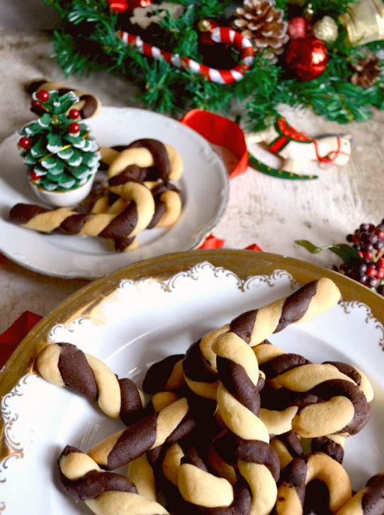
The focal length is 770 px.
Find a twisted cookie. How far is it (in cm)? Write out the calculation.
Position in the image: (256, 330)
Endpoints: (184, 375), (333, 283)
Span in the image = sqrt((333 - 184)^2 + (375 - 283)^2) = 175 px
Physical span ≈ 9.3 cm
Depth = focal length * physical span / span in the image = 770 * 9.3 / 175 = 40.9 cm
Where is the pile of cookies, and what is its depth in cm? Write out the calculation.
Position in the image: (120, 199)
Endpoints: (26, 228), (182, 171)
Span in the image = sqrt((182 - 26)^2 + (228 - 171)^2) = 166 px
Physical span ≈ 10.6 cm
Depth = focal length * physical span / span in the image = 770 * 10.6 / 166 = 49.2 cm
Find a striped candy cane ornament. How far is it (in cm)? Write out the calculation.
Position in the image: (195, 65)
Endpoints: (117, 34), (253, 59)
Span in the image = sqrt((253 - 117)^2 + (59 - 34)^2) = 138 px
Physical span ≈ 9.7 cm
Depth = focal length * physical span / span in the image = 770 * 9.7 / 138 = 54.1 cm
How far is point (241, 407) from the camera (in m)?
0.38
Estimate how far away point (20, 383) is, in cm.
39.4
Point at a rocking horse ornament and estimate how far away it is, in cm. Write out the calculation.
Position in the image: (300, 150)
Endpoints: (247, 143), (349, 151)
Span in the image = sqrt((349 - 247)^2 + (151 - 143)^2) = 102 px
Physical span ≈ 7.4 cm
Depth = focal length * physical span / span in the image = 770 * 7.4 / 102 = 55.9 cm
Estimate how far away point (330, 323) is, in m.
0.44
